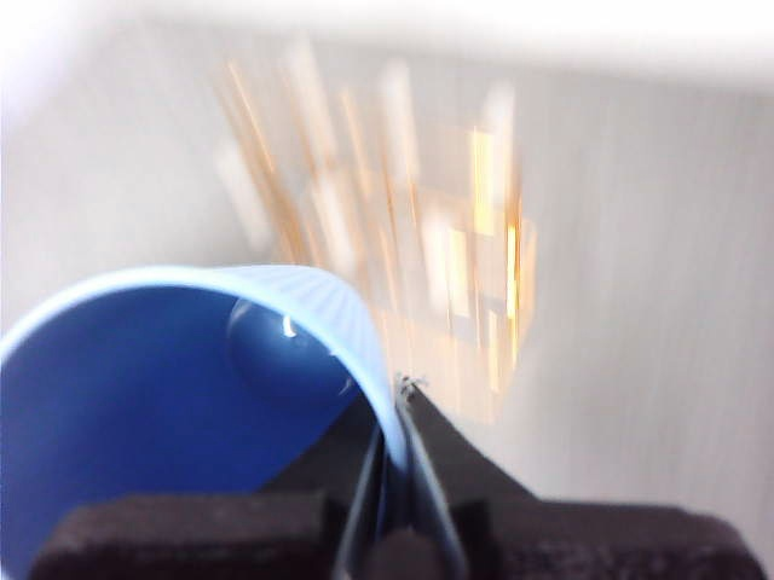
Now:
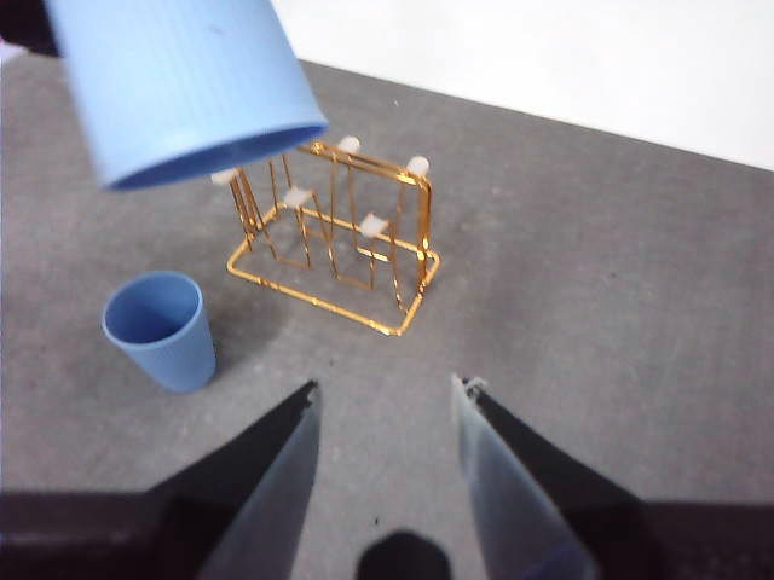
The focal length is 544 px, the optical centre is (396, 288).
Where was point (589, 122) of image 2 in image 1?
[731, 56]
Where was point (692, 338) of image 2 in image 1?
out of view
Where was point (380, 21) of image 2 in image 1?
out of view
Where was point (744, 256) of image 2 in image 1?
out of view
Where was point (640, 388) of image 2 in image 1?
out of view
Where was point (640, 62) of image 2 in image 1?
out of view
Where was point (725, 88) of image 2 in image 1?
out of view
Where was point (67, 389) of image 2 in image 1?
hidden
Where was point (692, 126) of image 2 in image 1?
out of view
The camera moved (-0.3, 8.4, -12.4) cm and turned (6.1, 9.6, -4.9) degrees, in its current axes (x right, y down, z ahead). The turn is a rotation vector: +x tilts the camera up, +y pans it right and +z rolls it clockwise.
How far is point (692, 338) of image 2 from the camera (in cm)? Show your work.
Same point in image 1: out of view, so can't triangulate
Estimated depth ≈ 58.9 cm
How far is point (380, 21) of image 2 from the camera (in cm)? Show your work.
Same point in image 1: out of view, so can't triangulate
Estimated depth ≈ 82.2 cm
